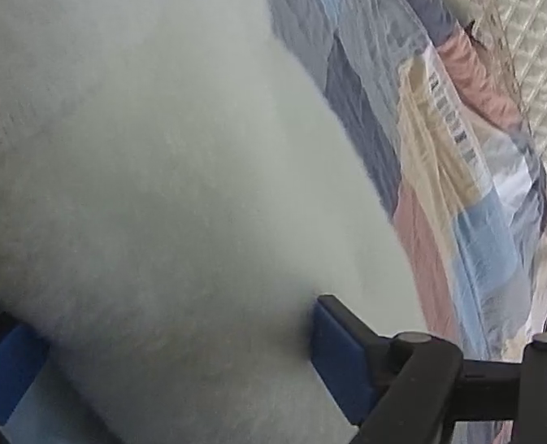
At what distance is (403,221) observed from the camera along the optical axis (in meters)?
0.625

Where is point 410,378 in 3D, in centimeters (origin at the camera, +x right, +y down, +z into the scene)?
(2.2, 2.5, 9.5)

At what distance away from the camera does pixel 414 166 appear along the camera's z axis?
704 millimetres

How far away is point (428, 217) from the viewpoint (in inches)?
29.25

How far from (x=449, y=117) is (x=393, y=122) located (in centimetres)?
19.6

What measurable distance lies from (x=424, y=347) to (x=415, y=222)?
56.7 cm

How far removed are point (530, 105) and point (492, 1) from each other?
10.76 inches

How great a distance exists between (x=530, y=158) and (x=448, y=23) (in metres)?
0.355

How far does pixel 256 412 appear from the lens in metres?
0.145

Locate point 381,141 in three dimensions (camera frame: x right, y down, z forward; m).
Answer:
(0.108, -0.078, 0.599)

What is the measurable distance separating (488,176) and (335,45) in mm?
446

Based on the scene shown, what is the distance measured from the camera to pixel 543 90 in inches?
50.29

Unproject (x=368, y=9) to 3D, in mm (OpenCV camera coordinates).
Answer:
(116, -243, 678)

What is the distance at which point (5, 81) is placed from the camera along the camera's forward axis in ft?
0.350

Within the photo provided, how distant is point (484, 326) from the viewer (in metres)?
0.967

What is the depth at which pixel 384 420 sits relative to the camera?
82 mm

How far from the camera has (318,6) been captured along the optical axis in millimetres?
523
